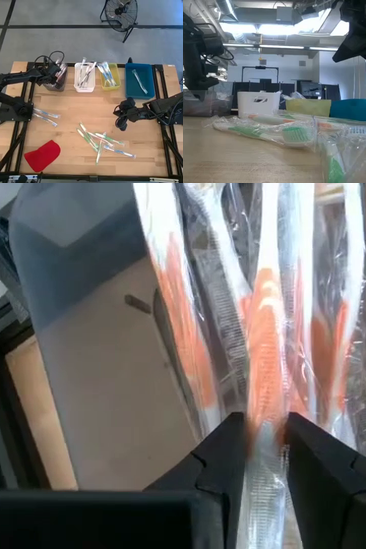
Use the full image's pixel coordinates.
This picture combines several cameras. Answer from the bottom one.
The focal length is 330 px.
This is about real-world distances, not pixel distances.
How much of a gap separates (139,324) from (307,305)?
115 mm

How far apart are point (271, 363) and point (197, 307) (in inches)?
1.12

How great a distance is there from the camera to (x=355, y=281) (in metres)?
0.095

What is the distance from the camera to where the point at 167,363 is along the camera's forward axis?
0.183 metres

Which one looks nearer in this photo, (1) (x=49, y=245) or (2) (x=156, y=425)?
(2) (x=156, y=425)

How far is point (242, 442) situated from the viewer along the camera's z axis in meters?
0.085

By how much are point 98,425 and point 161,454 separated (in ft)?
0.141

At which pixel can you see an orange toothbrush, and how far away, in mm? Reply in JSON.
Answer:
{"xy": [265, 357], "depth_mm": 96}

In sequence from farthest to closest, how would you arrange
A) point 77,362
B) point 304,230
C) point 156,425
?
1. point 77,362
2. point 156,425
3. point 304,230

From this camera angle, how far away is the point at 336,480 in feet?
0.194

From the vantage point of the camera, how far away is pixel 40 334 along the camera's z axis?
215mm

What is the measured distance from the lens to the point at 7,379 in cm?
22.6

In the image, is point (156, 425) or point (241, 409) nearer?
point (241, 409)

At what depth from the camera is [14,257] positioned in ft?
0.668

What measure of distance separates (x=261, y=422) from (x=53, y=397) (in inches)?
6.10

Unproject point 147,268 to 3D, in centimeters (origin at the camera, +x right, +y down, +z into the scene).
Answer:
(-2.0, -5.6, 19.5)

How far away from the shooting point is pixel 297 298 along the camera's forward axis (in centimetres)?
9.5

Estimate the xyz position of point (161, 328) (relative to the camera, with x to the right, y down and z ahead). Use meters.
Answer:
(-0.011, -0.021, 0.187)
